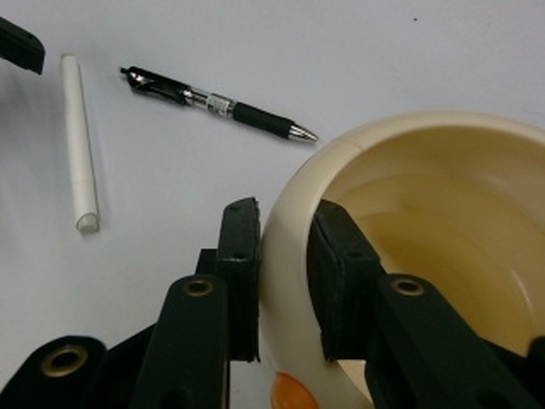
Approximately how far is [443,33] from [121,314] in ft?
0.877

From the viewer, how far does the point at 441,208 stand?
14.7 cm

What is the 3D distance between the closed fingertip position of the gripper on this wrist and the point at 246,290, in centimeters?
4.1

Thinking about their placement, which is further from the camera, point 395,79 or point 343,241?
point 395,79

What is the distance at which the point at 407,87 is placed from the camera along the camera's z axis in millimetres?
237

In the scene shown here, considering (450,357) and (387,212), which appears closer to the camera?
(450,357)

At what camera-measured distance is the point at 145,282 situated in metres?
0.191

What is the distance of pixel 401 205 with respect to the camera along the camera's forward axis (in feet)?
0.503

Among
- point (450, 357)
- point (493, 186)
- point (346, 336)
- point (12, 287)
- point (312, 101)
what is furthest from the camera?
point (312, 101)

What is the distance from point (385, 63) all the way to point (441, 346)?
0.229 metres

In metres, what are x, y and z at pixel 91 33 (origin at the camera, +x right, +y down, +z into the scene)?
(-0.144, -0.136, 0.284)

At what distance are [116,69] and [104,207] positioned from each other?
0.373 ft

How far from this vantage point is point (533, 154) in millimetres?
106

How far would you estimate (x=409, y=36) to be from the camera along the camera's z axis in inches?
10.11

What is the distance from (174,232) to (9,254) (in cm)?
9.8

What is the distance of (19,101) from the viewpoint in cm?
25.6

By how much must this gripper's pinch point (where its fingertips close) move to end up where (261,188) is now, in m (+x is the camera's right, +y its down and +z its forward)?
(-0.008, -0.016, 0.099)

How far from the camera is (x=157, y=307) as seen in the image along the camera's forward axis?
0.185 m

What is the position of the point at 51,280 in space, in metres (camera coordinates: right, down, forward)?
(-0.120, 0.041, 0.194)

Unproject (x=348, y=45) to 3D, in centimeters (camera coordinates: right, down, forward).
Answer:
(5.2, -10.9, 25.7)

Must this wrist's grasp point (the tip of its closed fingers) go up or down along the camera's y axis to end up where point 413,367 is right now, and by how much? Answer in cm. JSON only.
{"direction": "down", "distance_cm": 1.7}

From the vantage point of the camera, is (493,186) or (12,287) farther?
(12,287)

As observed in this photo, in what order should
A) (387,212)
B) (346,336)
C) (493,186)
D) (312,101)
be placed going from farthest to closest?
1. (312,101)
2. (387,212)
3. (493,186)
4. (346,336)

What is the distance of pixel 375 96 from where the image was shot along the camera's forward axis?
0.773 ft

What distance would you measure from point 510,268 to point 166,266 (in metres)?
0.152

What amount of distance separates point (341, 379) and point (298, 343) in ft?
0.033

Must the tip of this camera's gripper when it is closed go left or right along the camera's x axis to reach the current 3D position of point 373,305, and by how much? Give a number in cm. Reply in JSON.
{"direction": "right", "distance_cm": 1.7}
